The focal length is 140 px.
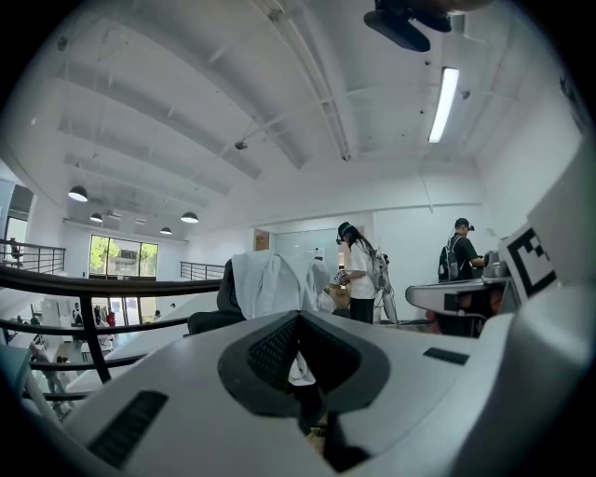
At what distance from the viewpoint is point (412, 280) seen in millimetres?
2441

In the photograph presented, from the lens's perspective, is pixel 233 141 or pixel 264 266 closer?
pixel 264 266

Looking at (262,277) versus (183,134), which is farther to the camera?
(183,134)

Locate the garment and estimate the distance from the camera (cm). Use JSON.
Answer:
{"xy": [268, 282], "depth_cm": 27.0}

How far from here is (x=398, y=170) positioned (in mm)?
2439

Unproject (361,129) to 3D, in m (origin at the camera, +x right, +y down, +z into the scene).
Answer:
(1.261, -2.138, 2.172)

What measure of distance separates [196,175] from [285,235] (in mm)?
3881

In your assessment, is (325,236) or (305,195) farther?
(325,236)

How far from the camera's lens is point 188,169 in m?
3.290

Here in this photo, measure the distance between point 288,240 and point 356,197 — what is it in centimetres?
346.9

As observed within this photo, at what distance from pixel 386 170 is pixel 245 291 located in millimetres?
3469

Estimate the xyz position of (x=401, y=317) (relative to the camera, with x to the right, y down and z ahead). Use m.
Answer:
(2.349, 1.748, 2.463)

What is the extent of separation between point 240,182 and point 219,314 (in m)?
4.913

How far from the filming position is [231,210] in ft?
15.186

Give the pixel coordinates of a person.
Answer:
(360, 271)

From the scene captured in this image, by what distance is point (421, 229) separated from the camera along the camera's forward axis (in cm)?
237.9

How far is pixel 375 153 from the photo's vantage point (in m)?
2.541

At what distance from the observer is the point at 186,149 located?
2.601 meters

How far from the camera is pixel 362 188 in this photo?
2.760 meters
